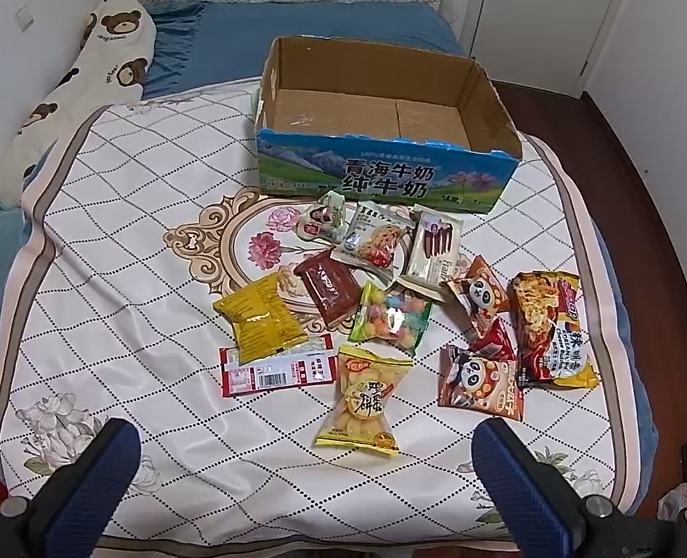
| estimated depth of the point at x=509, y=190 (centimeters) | 36.8 |
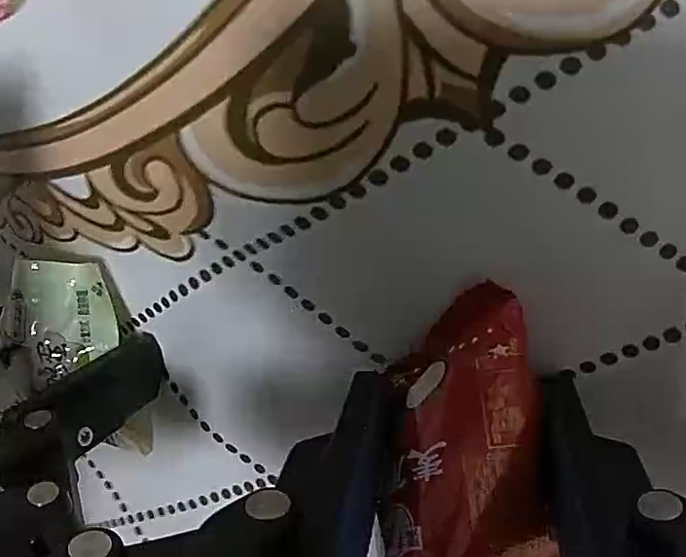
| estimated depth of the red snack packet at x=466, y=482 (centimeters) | 9.2 |
